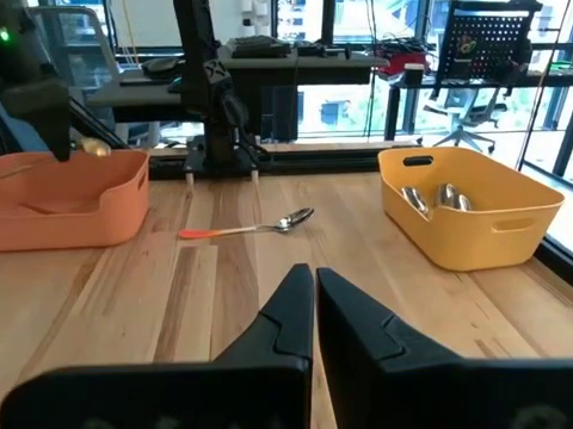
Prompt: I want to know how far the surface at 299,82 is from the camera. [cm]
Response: Around 102.8 centimeters.

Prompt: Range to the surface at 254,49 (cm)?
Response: About 104.3 centimeters.

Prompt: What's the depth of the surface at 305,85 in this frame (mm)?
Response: About 1035 millimeters.

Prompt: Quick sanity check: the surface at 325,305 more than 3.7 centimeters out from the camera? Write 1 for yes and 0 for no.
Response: 1

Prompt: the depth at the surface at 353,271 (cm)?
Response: Roughly 42.1 centimeters from the viewpoint.

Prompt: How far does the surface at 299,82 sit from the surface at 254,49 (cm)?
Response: Around 15.4 centimeters, point to point.

